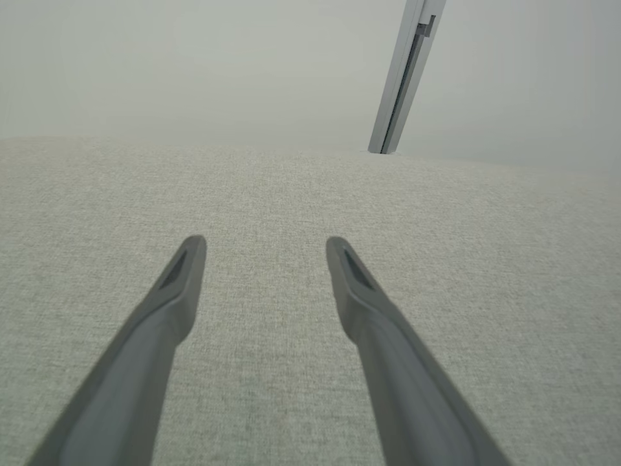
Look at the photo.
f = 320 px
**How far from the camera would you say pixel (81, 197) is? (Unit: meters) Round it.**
0.25 meters

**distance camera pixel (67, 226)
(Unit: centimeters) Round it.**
22 centimeters

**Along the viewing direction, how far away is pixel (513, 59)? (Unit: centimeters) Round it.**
62 centimeters

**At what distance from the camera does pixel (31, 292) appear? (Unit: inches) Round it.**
7 inches

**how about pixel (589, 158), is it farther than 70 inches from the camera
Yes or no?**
no

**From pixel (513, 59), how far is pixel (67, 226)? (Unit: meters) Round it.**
0.77 meters

